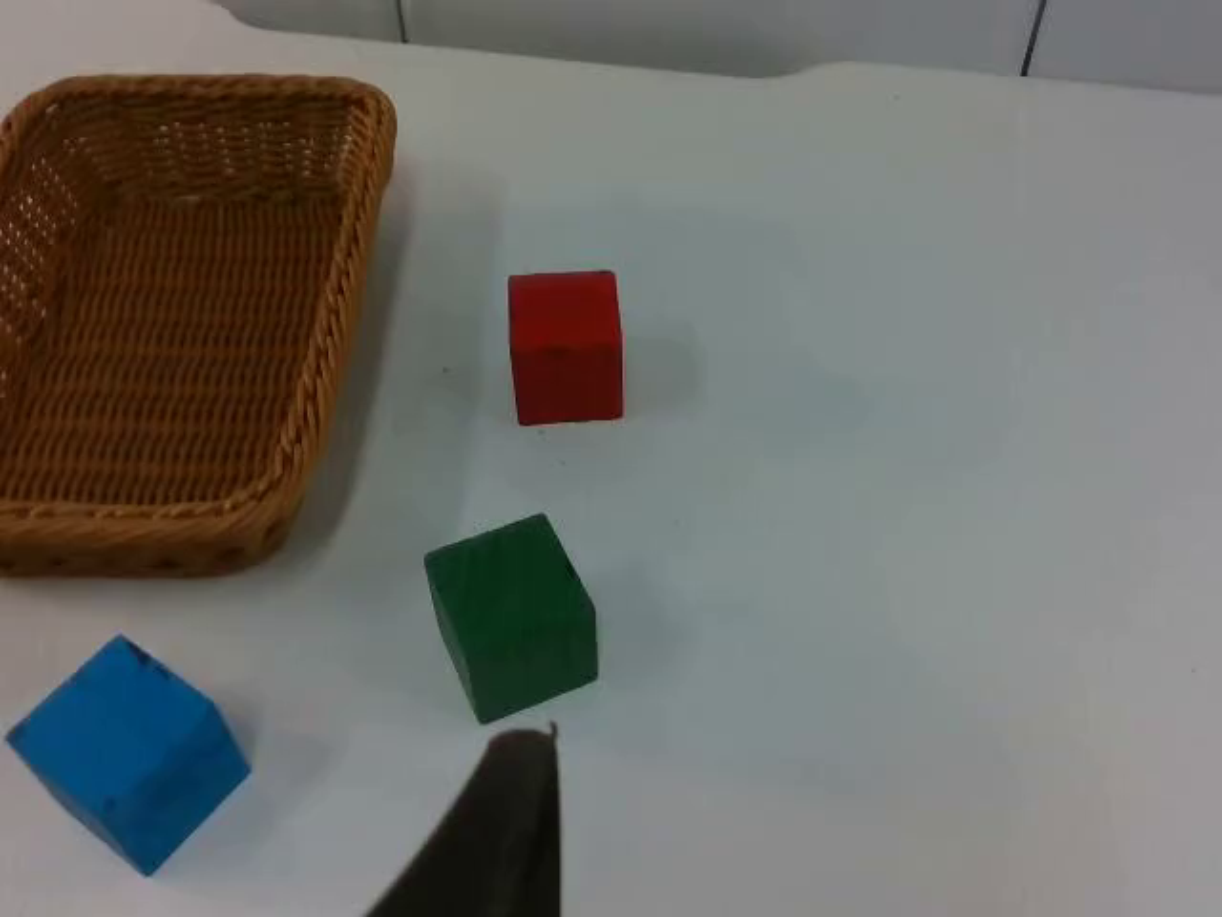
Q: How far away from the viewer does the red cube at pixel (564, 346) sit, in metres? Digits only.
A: 0.497
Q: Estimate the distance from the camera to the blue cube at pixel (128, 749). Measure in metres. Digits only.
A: 0.380
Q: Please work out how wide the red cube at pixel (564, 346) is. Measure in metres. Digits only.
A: 0.048
